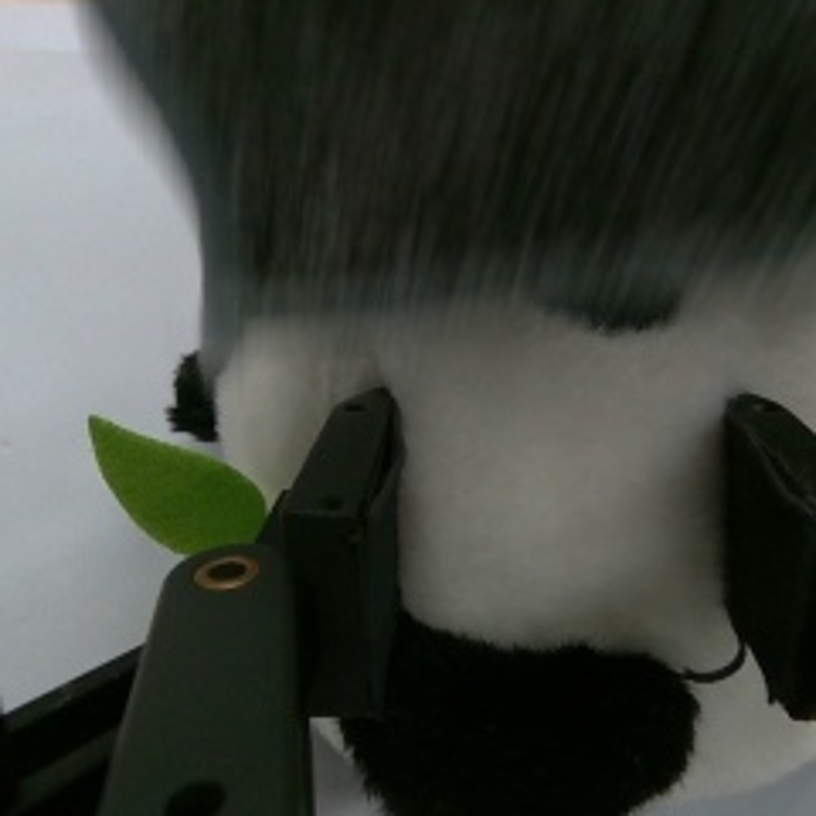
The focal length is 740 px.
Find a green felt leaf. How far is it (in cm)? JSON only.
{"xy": [168, 487], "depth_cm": 12.4}
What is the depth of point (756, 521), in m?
0.080
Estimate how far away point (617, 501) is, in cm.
8.8
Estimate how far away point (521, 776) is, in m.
0.086
